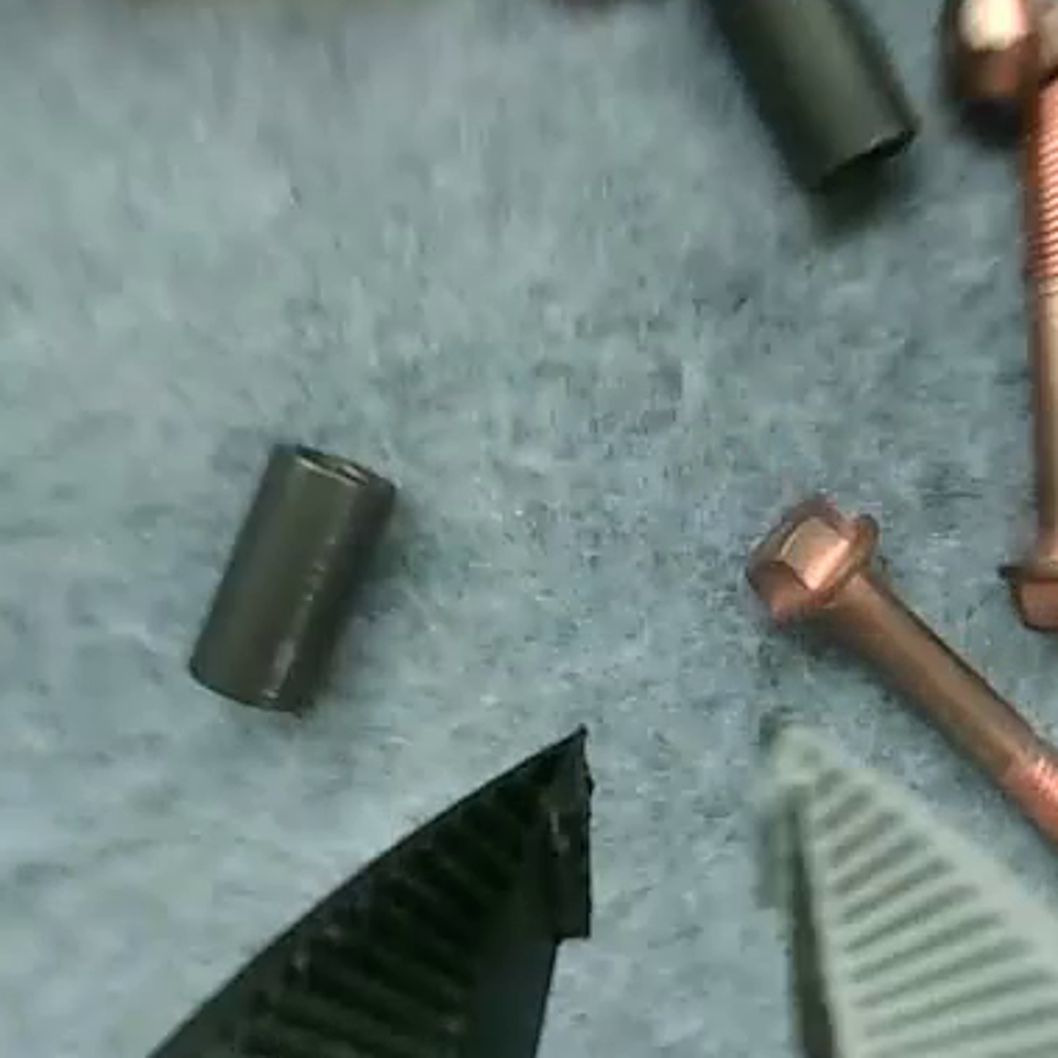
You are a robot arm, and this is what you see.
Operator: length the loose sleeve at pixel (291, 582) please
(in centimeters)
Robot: Roughly 3.5cm.
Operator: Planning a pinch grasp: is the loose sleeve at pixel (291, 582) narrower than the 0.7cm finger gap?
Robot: No.
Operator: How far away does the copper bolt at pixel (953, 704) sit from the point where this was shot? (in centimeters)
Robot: Roughly 17.5cm.
